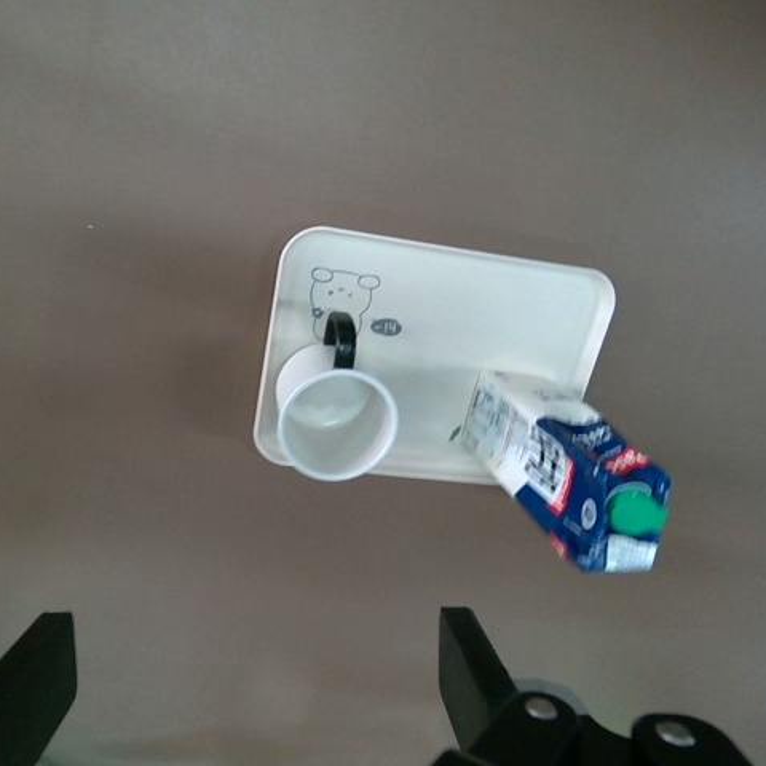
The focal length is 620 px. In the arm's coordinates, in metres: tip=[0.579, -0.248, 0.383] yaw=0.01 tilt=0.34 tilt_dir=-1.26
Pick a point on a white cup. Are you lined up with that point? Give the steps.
White cup: pixel (335, 425)
Where the gripper would land: (238, 280)
Gap right in the picture ≈ 0.083 m
Gap up in the picture ≈ -0.141 m
Picture right, in the arm's axes = (cos(yaw), sin(yaw)) = (cos(0.01), sin(0.01)) = (1.000, 0.010)
Picture up, in the arm's axes = (-sin(yaw), cos(yaw)) = (-0.010, 1.000)
Move = gap right × picture right + gap up × picture up = 0.083 × (1.000, 0.010) + (-0.141) × (-0.010, 1.000) = (0.084, -0.140) m
New position = tip + move = (0.579, -0.248) + (0.084, -0.140) = (0.663, -0.388) m
Length of the move = √(0.084² + (-0.140)²) = 0.163 m
Lined up (within 0.02 m)? 0.163 ≥ 0.02, so no
